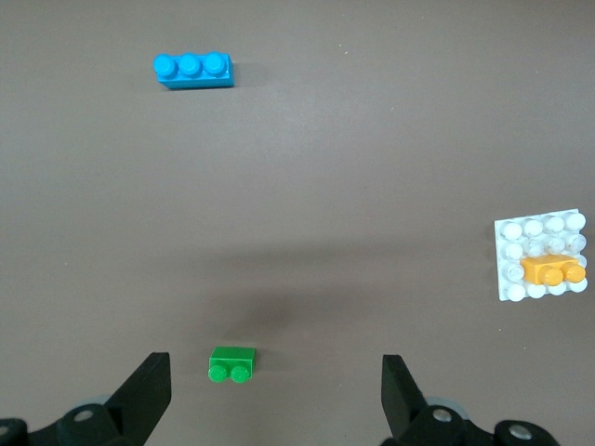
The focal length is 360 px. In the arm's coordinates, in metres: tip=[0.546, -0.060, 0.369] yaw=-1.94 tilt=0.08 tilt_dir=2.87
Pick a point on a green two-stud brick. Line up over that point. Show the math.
Green two-stud brick: pixel (232, 362)
Going straight down, the gripper lands at: (291, 226)
Gap right in the picture ≈ -0.089 m
Gap up in the picture ≈ -0.191 m
Picture right, in the arm's axes = (cos(yaw), sin(yaw)) = (cos(-1.94), sin(-1.94)) = (-0.361, -0.933)
Picture up, in the arm's axes = (-sin(yaw), cos(yaw)) = (0.933, -0.361)
Move = gap right · picture right + gap up · picture up = -0.089 · (-0.361, -0.933) + (-0.191) · (0.933, -0.361) = (-0.146, 0.152) m
Target = tip + move = (0.546, -0.060) + (-0.146, 0.152) = (0.400, 0.092) m
Length of the move = √((-0.146)² + 0.152²) = 0.211 m
Lined up already (within 0.02 m)? 0.211 ≥ 0.02, so no
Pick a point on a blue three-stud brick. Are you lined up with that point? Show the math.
Blue three-stud brick: pixel (191, 70)
Going straight down, the gripper lands at: (291, 226)
Gap right in the picture ≈ -0.121 m
Gap up in the picture ≈ 0.210 m
Picture right, in the arm's axes = (cos(yaw), sin(yaw)) = (cos(-1.94), sin(-1.94)) = (-0.361, -0.933)
Picture up, in the arm's axes = (-sin(yaw), cos(yaw)) = (0.933, -0.361)
Move = gap right · picture right + gap up · picture up = -0.121 · (-0.361, -0.933) + 0.210 · (0.933, -0.361) = (0.240, 0.037) m
Target = tip + move = (0.546, -0.060) + (0.240, 0.037) = (0.786, -0.023) m
Length of the move = √(0.240² + 0.037²) = 0.243 m
Lined up (within 0.02 m)? 0.243 ≥ 0.02, so no
